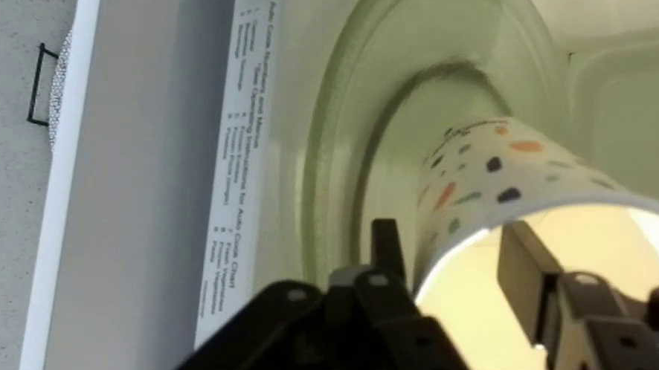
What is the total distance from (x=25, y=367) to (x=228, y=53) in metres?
0.14

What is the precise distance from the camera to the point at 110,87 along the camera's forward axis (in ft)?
0.65

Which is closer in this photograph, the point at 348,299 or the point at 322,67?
the point at 348,299

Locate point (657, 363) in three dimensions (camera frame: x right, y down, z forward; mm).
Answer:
(54, 30, 88)

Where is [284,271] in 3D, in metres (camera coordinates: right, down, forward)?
(-0.016, 0.031, 0.195)

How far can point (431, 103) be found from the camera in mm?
263

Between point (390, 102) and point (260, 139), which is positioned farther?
point (390, 102)

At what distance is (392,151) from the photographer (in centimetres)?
24.0

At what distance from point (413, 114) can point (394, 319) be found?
6.40 inches

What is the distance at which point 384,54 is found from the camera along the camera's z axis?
23.1 cm

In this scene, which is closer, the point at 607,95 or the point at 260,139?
the point at 260,139

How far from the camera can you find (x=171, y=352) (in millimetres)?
212

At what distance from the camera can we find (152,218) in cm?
20.9

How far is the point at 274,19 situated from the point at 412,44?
7.6cm

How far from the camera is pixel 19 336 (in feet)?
2.11

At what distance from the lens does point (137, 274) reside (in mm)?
204

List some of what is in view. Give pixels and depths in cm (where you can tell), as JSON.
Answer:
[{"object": "speckled cup", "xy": [514, 178], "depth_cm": 16.8}, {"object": "glass turntable", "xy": [382, 68]}]

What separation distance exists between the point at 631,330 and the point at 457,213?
7.7 centimetres
